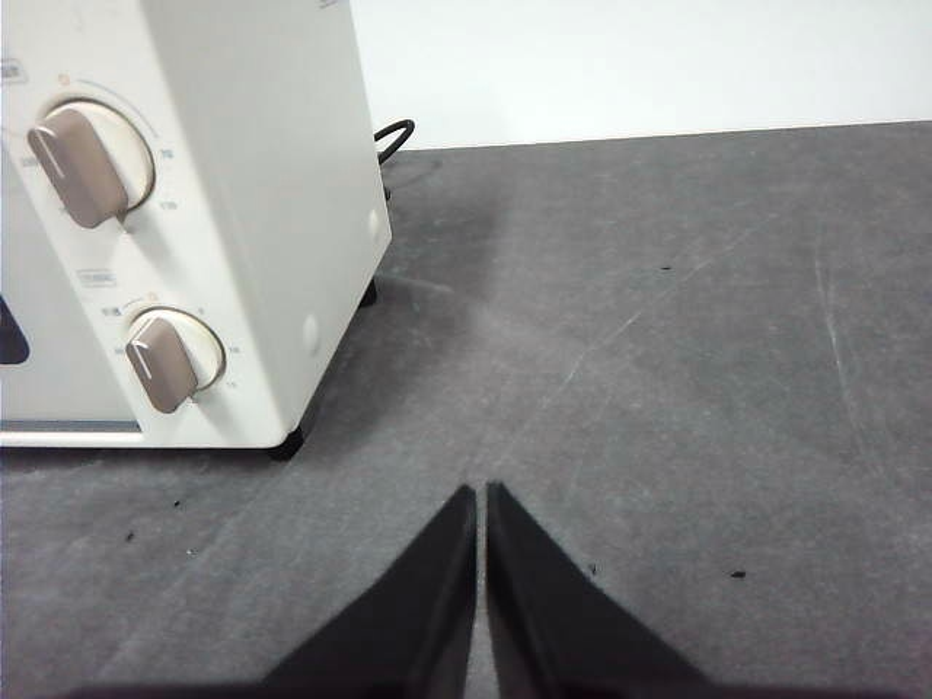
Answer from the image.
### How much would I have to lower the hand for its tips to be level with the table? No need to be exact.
roughly 12 cm

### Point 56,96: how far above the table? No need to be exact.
roughly 17 cm

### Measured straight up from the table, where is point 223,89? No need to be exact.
roughly 16 cm

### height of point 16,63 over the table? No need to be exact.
roughly 18 cm

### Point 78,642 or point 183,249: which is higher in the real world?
point 183,249

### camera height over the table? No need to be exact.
roughly 21 cm

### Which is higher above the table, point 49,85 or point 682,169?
point 49,85

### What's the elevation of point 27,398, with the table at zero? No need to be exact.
roughly 5 cm

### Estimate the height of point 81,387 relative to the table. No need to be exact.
roughly 6 cm

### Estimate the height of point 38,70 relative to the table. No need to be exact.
roughly 18 cm

